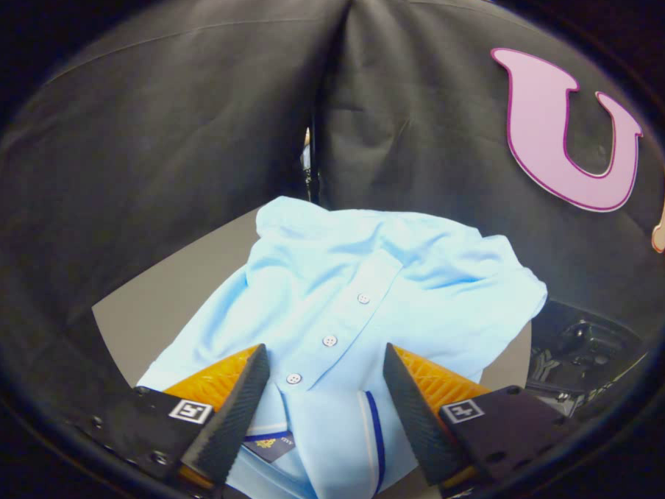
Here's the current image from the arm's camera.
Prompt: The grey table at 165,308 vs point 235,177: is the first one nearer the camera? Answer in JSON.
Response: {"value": true}

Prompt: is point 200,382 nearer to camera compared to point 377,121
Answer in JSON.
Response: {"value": true}

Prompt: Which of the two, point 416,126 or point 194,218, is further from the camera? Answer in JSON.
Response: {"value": "point 416,126"}

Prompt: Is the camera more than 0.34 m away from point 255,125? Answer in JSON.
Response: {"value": false}

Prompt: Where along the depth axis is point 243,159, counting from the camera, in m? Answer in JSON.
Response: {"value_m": 0.280}

